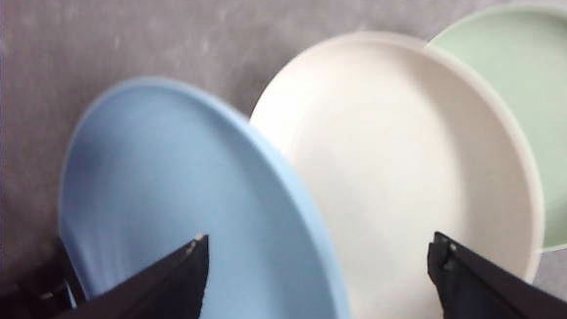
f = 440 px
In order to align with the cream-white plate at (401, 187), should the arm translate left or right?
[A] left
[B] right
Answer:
B
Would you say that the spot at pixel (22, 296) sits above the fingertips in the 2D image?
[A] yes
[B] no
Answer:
B
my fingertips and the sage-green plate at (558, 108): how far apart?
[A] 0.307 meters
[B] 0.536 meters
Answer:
A
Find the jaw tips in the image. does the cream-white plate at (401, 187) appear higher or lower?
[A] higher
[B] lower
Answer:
A
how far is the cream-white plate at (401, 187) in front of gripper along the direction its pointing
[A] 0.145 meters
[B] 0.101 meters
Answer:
A
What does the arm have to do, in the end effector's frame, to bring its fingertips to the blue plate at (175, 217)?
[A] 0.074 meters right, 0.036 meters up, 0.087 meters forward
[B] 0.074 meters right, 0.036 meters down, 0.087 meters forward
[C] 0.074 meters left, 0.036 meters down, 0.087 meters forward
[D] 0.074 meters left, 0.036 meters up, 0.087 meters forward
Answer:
C
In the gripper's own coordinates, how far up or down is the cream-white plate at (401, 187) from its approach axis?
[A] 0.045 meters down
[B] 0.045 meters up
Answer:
A
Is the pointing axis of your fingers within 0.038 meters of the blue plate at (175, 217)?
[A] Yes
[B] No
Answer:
B
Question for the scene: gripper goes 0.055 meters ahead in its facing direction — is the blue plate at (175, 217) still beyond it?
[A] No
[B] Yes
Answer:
B
